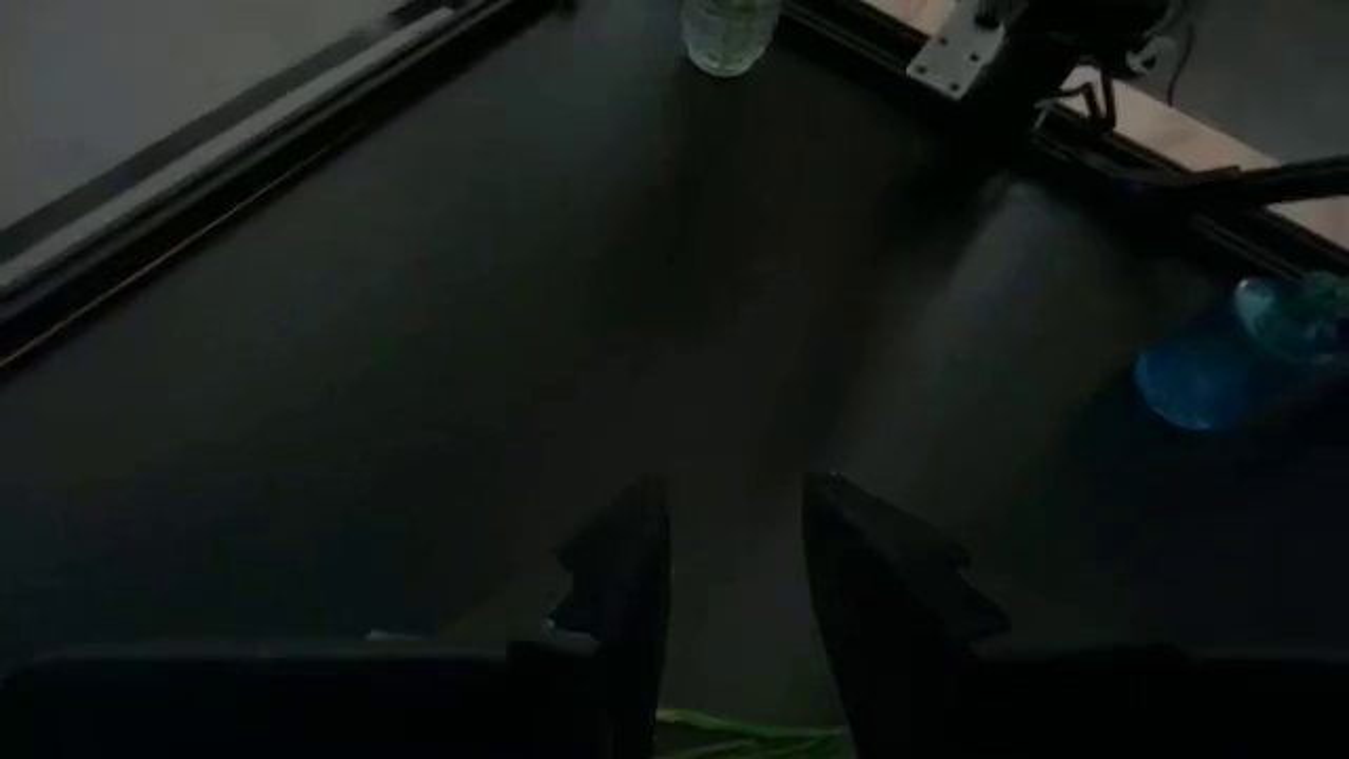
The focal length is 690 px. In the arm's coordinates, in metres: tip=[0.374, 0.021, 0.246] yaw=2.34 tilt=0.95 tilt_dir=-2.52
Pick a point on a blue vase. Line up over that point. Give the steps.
Blue vase: pixel (1208, 374)
Where the gripper would land: (595, 719)
Error right in the image ~ 0.357 m
Error up in the image ~ 0.192 m
Image right, in the arm's axes = (cos(yaw), sin(yaw)) = (cos(2.34), sin(2.34)) = (-0.696, 0.718)
Image up, in the arm's axes = (-sin(yaw), cos(yaw)) = (-0.718, -0.696)
Move = error right * image right + error up * image up = 0.357 * (-0.696, 0.718) + 0.192 * (-0.718, -0.696) = (-0.386, 0.123) m
Goal = tip + move = (0.374, 0.021) + (-0.386, 0.123) = (-0.012, 0.144) m
Length of the move = sqrt((-0.386)**2 + 0.123**2) = 0.405 m
Lined up to begin with (within 0.02 m)? 0.405 >= 0.02, so no
